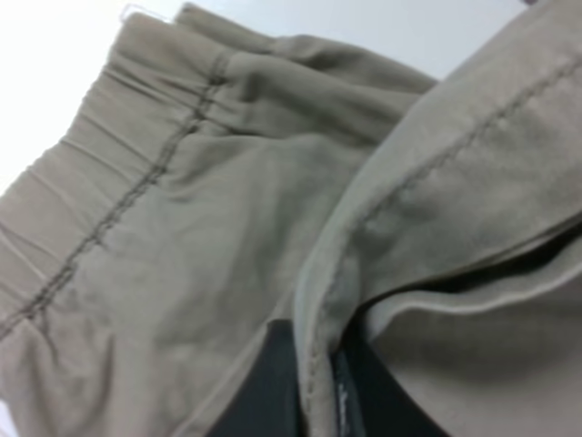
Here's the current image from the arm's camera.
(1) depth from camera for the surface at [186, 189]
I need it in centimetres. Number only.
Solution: 22.6
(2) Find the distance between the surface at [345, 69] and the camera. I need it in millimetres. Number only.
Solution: 253
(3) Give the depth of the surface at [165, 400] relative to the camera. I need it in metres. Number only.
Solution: 0.198
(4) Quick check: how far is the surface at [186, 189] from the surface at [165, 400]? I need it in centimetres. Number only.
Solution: 8.1
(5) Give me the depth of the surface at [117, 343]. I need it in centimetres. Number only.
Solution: 20.4
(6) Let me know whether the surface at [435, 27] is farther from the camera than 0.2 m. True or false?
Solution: True.
